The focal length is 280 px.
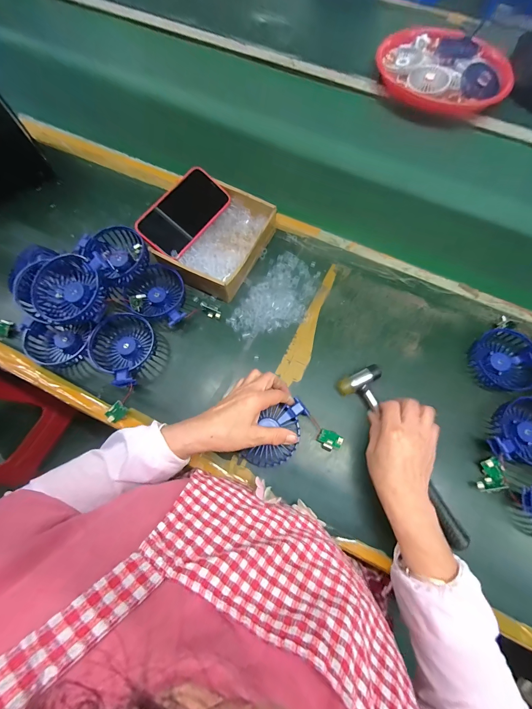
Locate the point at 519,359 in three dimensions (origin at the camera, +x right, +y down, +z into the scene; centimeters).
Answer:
(37.8, 0.7, 42.2)

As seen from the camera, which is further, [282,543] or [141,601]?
[282,543]

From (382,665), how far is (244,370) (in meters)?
0.320

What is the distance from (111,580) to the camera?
19.4 cm

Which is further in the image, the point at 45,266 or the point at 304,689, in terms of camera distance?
the point at 45,266

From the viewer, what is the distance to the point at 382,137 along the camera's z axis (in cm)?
52.6

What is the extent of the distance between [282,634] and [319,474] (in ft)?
0.639

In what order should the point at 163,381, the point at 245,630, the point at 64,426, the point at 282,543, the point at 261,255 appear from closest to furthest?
the point at 245,630 < the point at 282,543 < the point at 163,381 < the point at 261,255 < the point at 64,426

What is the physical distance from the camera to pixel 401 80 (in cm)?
62.2

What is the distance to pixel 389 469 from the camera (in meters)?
0.319

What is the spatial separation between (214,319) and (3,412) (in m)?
1.545

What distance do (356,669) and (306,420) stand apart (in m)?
0.238

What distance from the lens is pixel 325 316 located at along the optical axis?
0.451m

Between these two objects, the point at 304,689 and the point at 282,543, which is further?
the point at 282,543

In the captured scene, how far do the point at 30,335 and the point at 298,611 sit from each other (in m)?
0.486

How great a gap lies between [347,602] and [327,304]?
1.196 feet

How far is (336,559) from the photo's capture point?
10.72 inches

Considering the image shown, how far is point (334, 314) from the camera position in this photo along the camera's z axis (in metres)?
0.452

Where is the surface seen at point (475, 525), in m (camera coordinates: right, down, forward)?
(0.270, 0.221, 0.365)

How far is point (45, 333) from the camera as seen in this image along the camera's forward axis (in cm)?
43.4

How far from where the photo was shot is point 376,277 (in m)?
0.468

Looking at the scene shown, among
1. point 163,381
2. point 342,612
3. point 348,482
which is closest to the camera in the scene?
point 342,612

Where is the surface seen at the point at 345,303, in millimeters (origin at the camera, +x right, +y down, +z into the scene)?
(129, -83, 457)
